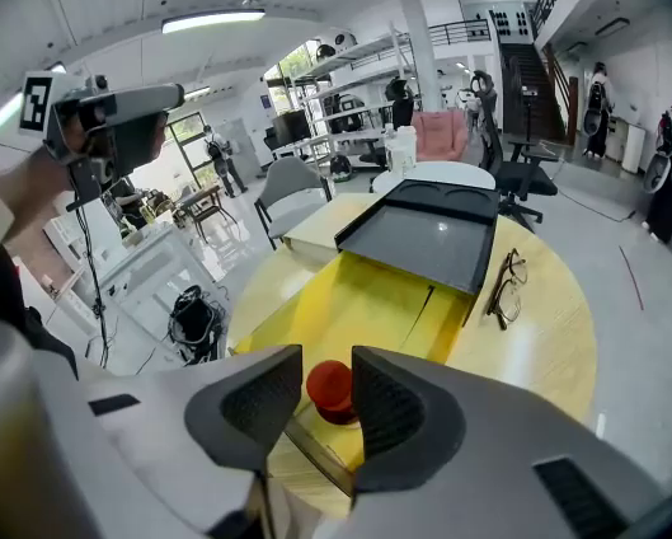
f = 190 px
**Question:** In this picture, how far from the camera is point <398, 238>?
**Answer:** 0.28 metres

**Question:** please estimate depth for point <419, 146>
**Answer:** 1.89 metres

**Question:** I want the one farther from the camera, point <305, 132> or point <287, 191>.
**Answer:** point <305, 132>

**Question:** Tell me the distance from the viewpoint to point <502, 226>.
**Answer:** 0.32 metres

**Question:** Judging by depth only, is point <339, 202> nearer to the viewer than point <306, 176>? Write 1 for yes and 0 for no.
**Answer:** 1

